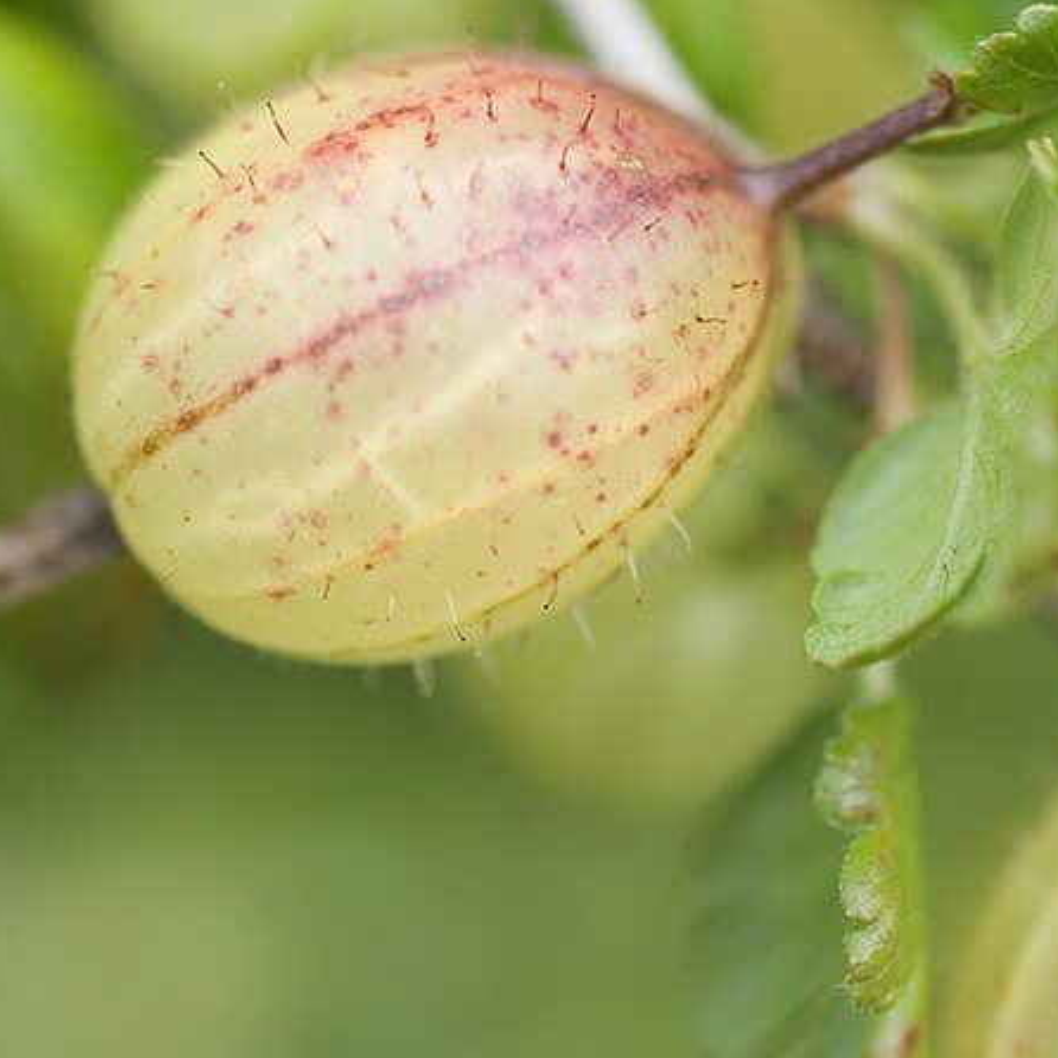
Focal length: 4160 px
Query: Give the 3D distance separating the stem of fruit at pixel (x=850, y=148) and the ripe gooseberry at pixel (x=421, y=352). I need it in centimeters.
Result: 1.4 cm.
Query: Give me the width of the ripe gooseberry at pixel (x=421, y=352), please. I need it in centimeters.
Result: 1.6 cm.
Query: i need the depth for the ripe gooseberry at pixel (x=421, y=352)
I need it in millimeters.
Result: 114 mm.
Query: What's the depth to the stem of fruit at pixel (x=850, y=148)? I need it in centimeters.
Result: 11.9 cm.
